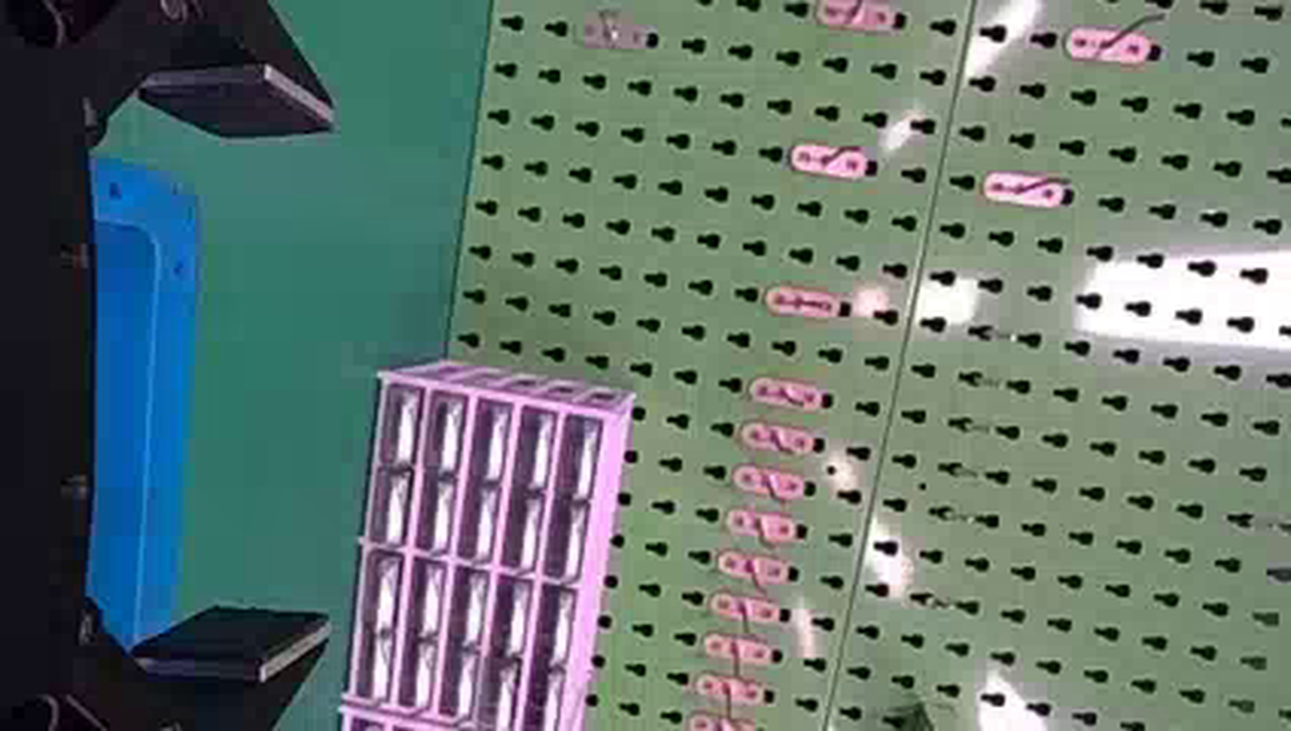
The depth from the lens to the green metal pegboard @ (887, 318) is 71 centimeters.
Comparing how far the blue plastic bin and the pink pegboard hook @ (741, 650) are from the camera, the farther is the pink pegboard hook.
